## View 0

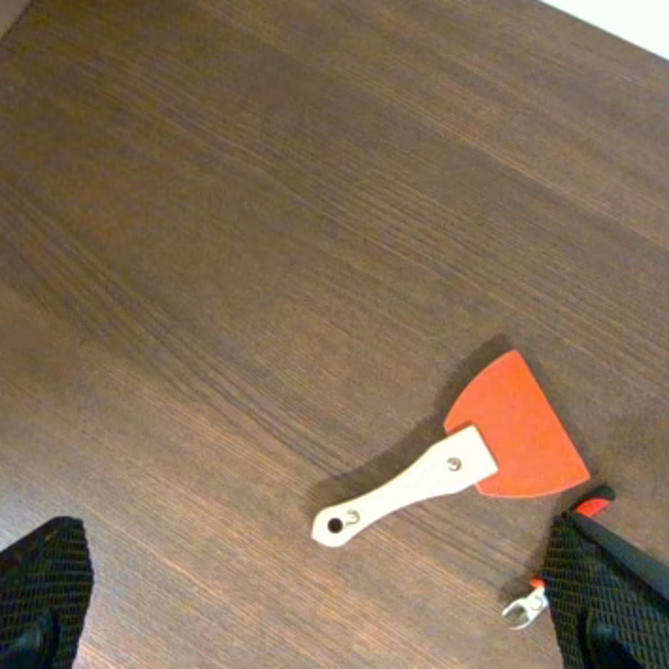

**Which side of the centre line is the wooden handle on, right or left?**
right

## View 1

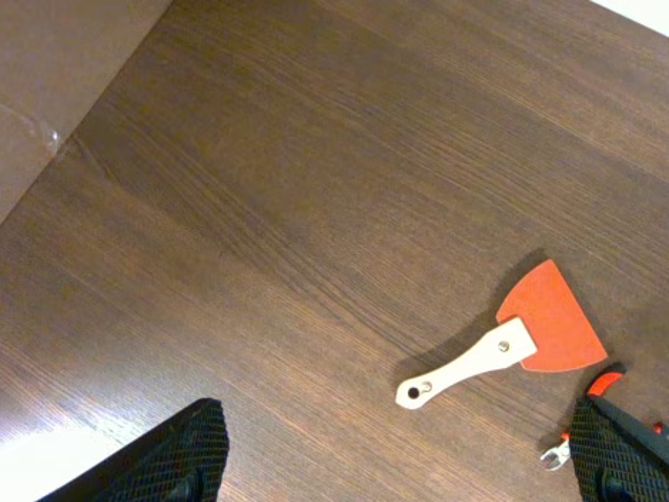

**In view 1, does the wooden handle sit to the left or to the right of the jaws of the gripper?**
right

